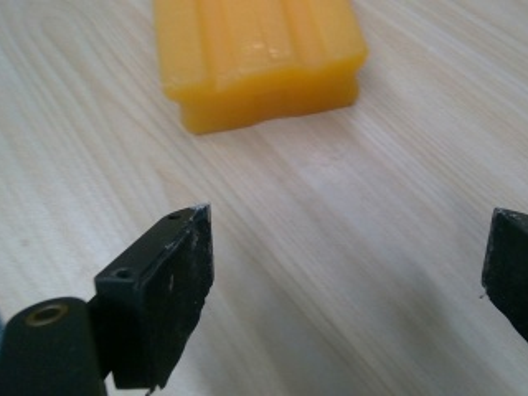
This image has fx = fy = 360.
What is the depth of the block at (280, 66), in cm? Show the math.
Real size ≈ 7.0 cm
Edges: (159, 66), (360, 66)
Apparent size = 360 - 159 = 201 px
Depth = focal length × real size / apparent size = 360 × 7.0 / 201 = 12.5 cm
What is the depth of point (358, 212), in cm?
13.3
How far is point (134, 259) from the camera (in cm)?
6.6
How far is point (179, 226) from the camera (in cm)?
7.8
